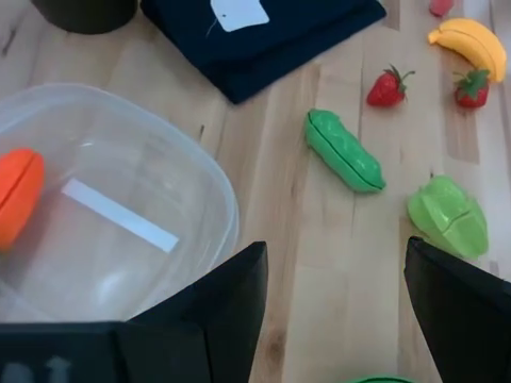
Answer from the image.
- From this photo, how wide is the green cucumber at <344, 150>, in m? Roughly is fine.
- About 0.03 metres across.
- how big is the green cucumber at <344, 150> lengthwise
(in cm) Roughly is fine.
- That's around 9 centimetres.
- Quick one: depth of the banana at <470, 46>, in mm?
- Roughly 383 millimetres.
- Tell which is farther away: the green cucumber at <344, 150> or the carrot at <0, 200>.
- The green cucumber is deeper.
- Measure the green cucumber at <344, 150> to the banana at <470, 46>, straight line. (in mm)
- Somewhere around 222 millimetres.
